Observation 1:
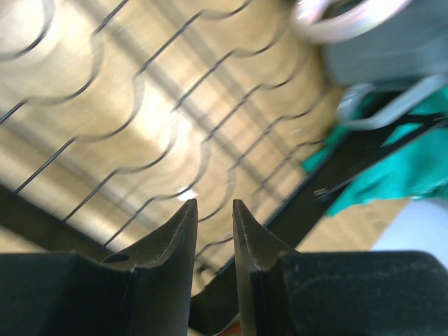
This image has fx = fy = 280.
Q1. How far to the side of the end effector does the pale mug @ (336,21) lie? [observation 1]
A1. right 75 mm

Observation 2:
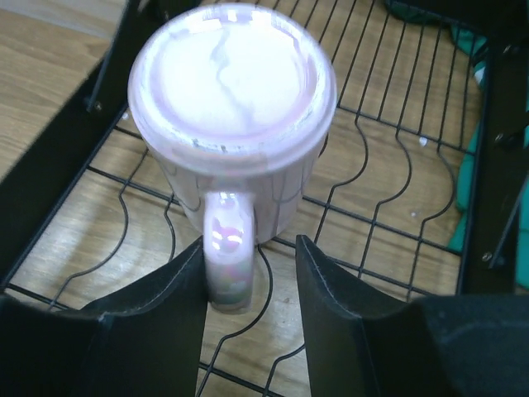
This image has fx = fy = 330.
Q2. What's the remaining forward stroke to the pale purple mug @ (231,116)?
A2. ~19 mm

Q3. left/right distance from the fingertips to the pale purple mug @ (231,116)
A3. left 7 mm

